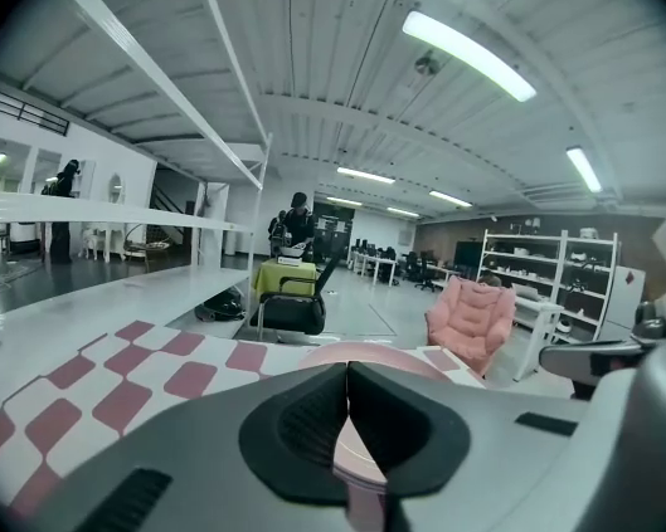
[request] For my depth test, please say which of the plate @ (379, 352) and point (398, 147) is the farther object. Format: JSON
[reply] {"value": "point (398, 147)"}
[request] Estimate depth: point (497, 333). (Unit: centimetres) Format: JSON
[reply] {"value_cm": 96.2}
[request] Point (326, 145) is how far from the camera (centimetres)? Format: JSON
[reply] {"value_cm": 341.6}
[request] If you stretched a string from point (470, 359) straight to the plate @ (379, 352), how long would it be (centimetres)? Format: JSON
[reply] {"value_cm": 113.4}
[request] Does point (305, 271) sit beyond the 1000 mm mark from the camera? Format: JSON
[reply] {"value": true}
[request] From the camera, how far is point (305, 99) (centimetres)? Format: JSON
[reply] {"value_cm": 210.8}
